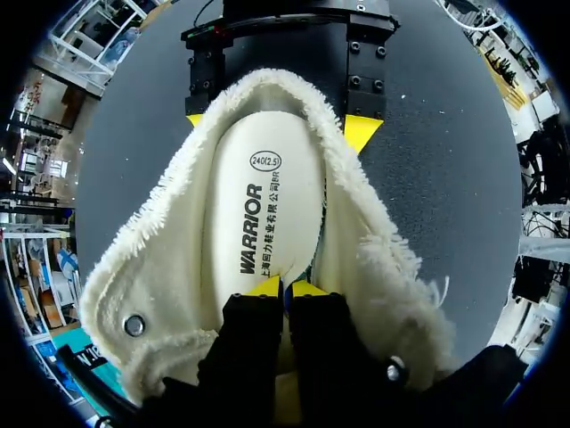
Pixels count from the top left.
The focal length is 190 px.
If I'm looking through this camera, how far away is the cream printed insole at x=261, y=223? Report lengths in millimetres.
I'd say 99 millimetres.
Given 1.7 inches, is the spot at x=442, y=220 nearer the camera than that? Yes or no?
no
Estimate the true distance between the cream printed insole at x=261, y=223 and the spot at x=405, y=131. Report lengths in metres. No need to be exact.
approx 0.12 metres
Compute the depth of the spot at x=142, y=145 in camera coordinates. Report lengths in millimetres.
Estimated at 141 millimetres.
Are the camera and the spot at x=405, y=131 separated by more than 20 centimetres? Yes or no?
no
